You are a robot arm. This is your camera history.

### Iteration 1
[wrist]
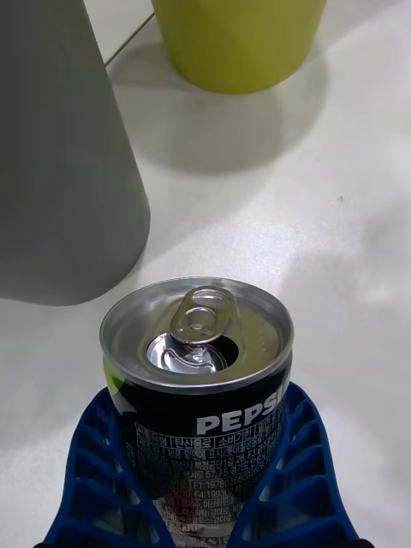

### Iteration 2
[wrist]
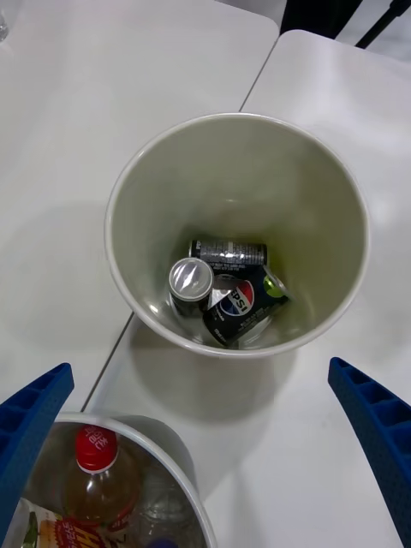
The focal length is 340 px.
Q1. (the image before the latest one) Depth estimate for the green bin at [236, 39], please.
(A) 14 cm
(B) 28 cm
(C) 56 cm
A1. B

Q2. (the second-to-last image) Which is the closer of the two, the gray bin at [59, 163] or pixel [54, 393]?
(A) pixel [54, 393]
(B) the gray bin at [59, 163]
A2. B

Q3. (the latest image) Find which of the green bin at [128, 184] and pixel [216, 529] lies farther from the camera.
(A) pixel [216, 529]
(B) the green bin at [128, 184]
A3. A

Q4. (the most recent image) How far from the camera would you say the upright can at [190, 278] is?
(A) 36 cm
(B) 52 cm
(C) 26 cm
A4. A

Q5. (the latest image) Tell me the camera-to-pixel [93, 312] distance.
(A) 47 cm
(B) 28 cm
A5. A

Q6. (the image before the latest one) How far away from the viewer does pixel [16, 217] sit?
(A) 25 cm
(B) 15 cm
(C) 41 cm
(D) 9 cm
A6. B

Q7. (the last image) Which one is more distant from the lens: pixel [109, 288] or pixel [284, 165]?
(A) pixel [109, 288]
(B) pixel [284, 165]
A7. A

